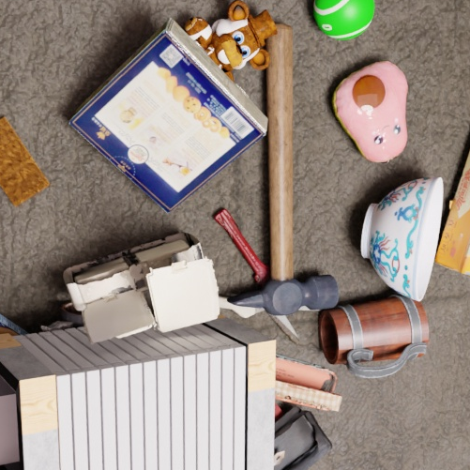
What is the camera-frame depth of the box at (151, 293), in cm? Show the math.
Edge pixels: (75, 309), (213, 265)
Real size across the view ≈ 14.6 cm
Apparent size = sqrt((213 - 75)^2 + (309 - 265)^2) = 145 px
Focal length ≈ 860 px
Depth = focal length * real size / apparent size = 860 * 14.6 / 145 = 86.6 cm
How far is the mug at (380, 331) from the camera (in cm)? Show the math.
Edge pixels: (318, 333), (429, 333)
Real size across the view ≈ 13.1 cm
Apparent size = 429 - 318 = 111 px
Depth = focal length * real size / apparent size = 860 * 13.1 / 111 = 101.5 cm
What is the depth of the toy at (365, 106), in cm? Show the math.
Edge pixels: (376, 61), (376, 163)
Real size across the view ≈ 11.5 cm
Apparent size = 163 - 61 = 102 px
Depth = focal length * real size / apparent size = 860 * 11.5 / 102 = 97.0 cm
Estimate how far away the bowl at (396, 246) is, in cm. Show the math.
Edge pixels: (440, 177), (416, 300)
Real size across the view ≈ 14.7 cm
Apparent size = sqrt((440 - 416)^2 + (300 - 177)^2) = 125 px
Depth = focal length * real size / apparent size = 860 * 14.7 / 125 = 101.1 cm
